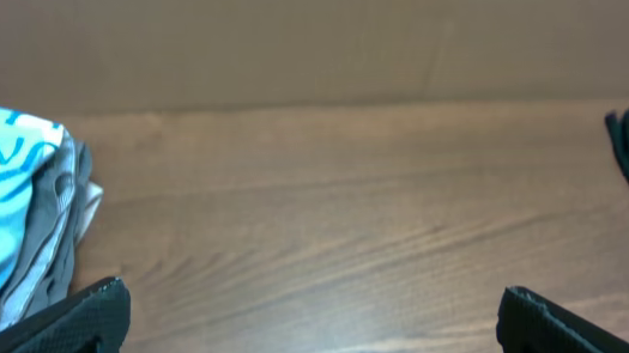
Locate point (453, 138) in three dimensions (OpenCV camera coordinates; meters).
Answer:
(0.221, -0.061, 0.616)

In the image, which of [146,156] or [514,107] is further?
[514,107]

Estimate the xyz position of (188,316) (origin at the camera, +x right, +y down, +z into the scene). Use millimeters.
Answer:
(-119, 132, 371)

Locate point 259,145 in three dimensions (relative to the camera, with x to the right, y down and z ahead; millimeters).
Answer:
(-78, -44, 549)

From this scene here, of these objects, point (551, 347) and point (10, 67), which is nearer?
point (551, 347)

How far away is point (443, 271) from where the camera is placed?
44.1 cm

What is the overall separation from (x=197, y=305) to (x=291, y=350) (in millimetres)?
100

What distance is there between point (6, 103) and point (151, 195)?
0.25 metres

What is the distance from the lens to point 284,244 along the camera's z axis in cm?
44.0

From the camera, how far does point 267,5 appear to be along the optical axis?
49.7cm

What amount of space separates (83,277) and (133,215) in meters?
0.08

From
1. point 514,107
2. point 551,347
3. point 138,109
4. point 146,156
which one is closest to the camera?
point 551,347

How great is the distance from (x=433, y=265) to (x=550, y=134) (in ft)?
1.26

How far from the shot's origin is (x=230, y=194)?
1.576 ft

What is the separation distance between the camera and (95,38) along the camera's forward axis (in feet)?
1.56

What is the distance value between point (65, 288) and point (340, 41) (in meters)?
0.45

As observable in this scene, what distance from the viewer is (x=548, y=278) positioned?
45.1cm

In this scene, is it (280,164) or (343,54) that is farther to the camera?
(343,54)

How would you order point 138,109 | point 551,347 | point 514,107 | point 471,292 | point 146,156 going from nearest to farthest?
point 551,347
point 471,292
point 146,156
point 138,109
point 514,107

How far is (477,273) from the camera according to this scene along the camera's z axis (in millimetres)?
444

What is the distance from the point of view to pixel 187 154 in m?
0.52

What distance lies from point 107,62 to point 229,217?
0.27 m

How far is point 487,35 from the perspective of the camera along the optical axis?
2.032ft
